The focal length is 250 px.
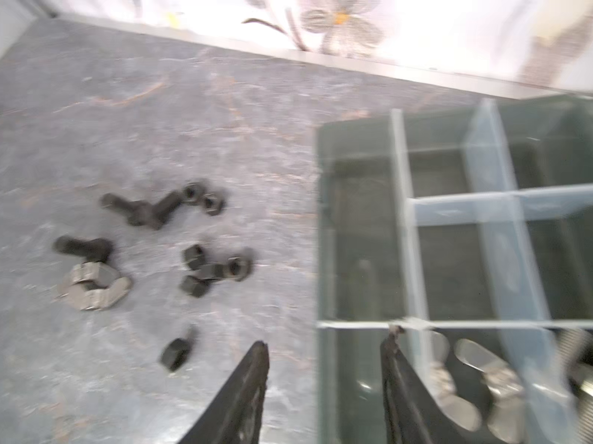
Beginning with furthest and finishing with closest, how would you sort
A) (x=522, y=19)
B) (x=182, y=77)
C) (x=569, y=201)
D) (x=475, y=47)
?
1. (x=182, y=77)
2. (x=475, y=47)
3. (x=522, y=19)
4. (x=569, y=201)

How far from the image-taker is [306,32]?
12.47 inches

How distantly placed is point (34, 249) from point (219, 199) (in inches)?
9.03

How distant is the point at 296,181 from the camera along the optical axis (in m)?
0.255

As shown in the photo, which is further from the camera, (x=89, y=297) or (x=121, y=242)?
(x=121, y=242)

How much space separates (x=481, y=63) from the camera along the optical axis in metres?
0.248

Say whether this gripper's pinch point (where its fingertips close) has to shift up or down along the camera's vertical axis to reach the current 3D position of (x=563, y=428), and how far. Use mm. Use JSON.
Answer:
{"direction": "down", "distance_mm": 51}

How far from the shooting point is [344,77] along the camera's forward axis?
281mm

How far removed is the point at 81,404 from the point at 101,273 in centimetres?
10.5

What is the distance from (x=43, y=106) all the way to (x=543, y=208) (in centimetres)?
61.2

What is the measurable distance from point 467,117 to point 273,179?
7.14 inches

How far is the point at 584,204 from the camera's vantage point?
0.508 feet

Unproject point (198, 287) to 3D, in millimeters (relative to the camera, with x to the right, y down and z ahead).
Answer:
(-83, 53, 230)

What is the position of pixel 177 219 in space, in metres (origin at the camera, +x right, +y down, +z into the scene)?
(-0.123, -0.003, 0.279)

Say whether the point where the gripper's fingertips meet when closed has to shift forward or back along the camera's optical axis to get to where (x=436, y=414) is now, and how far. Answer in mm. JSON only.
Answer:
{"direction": "back", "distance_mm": 35}

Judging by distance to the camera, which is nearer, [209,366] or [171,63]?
[209,366]

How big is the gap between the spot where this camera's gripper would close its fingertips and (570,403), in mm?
131

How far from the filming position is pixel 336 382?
0.191m

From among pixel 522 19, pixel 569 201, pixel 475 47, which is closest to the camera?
pixel 569 201

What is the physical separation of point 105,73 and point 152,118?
0.139 m

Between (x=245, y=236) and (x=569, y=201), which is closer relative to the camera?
(x=569, y=201)

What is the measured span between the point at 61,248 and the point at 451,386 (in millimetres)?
335

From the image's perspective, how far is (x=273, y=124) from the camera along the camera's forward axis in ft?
0.936

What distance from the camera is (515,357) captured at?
6.11 inches

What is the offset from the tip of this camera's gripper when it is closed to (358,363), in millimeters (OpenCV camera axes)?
(40, 53, 95)

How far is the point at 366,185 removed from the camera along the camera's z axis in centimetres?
23.1

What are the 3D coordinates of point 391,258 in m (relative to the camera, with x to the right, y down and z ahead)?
(0.081, 0.029, 0.206)
